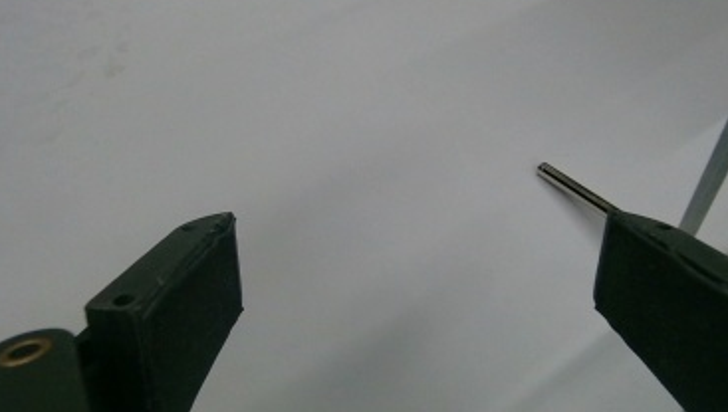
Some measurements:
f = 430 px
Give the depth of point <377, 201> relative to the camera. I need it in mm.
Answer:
182 mm
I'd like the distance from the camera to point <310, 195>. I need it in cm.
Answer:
18.7 cm
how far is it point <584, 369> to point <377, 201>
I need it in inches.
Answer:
3.8 in
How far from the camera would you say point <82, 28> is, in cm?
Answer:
28.2 cm
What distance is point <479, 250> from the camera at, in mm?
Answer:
165 mm
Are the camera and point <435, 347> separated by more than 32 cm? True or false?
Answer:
False
